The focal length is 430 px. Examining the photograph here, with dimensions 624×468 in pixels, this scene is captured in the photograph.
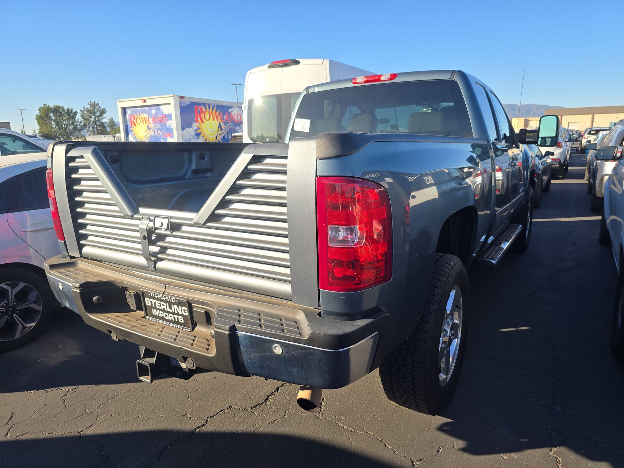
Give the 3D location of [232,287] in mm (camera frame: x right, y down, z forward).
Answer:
(-397, 268, 2156)

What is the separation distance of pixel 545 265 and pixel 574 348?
241 centimetres

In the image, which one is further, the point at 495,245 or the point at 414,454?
the point at 495,245

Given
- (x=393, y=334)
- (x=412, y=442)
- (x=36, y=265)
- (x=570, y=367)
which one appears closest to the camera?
(x=393, y=334)

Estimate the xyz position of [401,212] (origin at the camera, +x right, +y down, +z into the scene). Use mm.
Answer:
(395, -96, 1910)

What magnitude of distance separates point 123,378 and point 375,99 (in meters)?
3.00

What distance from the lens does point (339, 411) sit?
2.75m

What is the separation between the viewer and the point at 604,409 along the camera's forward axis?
265 cm

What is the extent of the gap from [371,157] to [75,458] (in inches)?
89.8

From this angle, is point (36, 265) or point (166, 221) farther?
point (36, 265)

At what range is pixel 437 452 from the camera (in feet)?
7.72

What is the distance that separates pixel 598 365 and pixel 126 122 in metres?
17.6

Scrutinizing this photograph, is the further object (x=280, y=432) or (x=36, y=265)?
(x=36, y=265)

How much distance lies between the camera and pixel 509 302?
4.37 metres

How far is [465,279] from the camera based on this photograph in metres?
2.68

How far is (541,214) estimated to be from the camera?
30.3ft

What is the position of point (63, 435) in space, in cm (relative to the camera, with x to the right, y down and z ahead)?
(-149, 121, 259)

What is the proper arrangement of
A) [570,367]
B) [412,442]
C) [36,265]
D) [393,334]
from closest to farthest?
[393,334] < [412,442] < [570,367] < [36,265]

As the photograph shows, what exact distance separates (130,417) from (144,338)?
845 mm

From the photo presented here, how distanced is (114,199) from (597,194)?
798 centimetres

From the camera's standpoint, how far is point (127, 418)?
8.96ft

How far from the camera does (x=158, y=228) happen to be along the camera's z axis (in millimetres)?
2328

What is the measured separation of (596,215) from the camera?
348 inches
